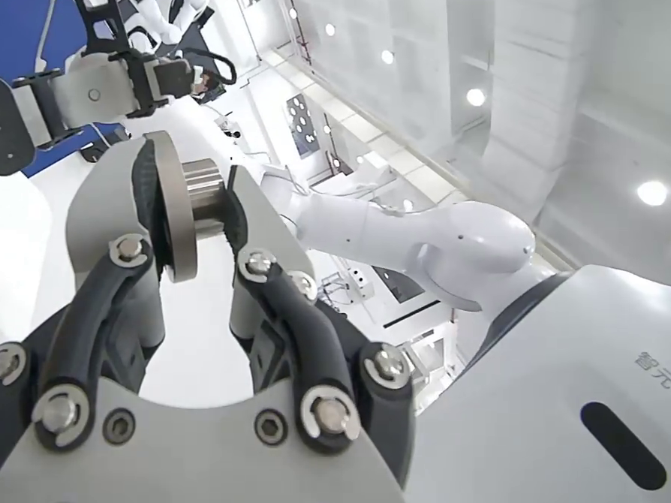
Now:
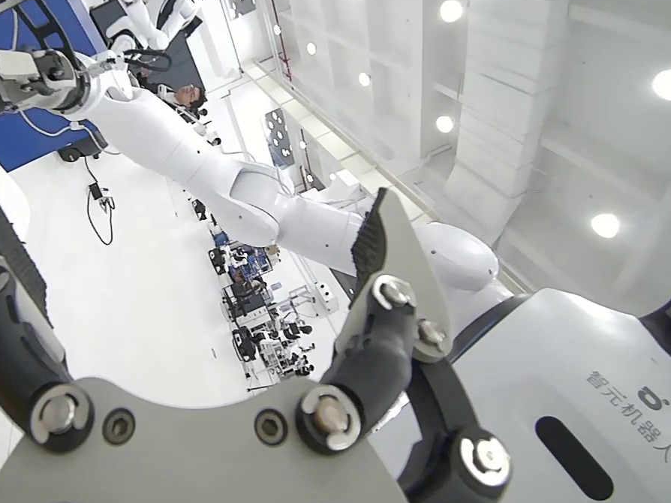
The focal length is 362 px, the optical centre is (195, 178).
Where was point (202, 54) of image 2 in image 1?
[217, 44]
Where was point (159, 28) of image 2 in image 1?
[171, 21]
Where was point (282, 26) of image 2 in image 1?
[298, 9]
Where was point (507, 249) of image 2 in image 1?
[549, 224]
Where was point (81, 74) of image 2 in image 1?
moved
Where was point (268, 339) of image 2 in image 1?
hidden
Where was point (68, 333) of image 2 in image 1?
hidden
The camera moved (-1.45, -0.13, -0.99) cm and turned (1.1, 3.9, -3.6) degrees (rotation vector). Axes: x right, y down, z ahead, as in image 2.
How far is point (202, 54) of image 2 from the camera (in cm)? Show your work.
Same point in image 1: (217, 44)
Lens distortion: small
Without the rotation = (217, 44) rotated by (-1.1, -3.9, 3.6) degrees = (200, 53)
Shift in x = 200 - 202 = -2 px, too small to triangulate
Estimated depth: about 599.6 cm
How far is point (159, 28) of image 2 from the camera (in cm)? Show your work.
Same point in image 1: (171, 21)
Lens distortion: small
Without the rotation = (171, 21) rotated by (-1.1, -3.9, 3.6) degrees = (156, 26)
Shift in x = 156 - 159 = -3 px, too small to triangulate
Estimated depth: about 203.7 cm
